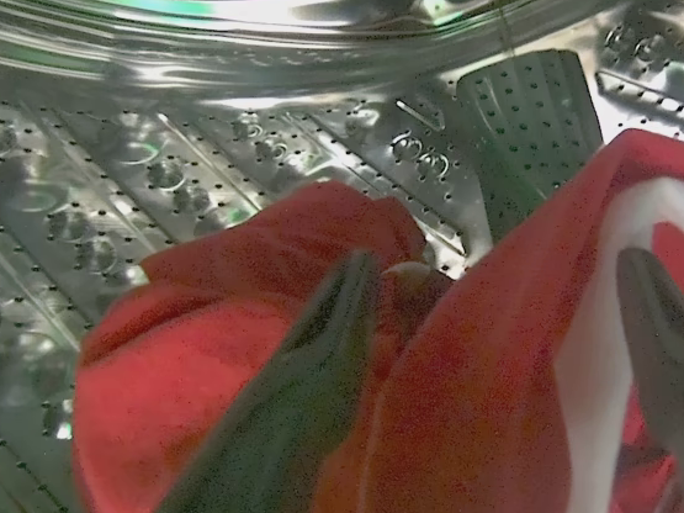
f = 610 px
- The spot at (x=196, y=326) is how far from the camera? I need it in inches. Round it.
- about 6 in
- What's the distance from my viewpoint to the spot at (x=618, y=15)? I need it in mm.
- about 295 mm
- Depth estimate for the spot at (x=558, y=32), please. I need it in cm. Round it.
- about 31 cm
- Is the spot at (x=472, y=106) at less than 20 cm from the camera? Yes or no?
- no
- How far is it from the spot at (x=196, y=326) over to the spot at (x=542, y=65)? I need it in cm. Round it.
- about 23 cm
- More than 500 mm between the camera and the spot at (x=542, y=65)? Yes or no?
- no
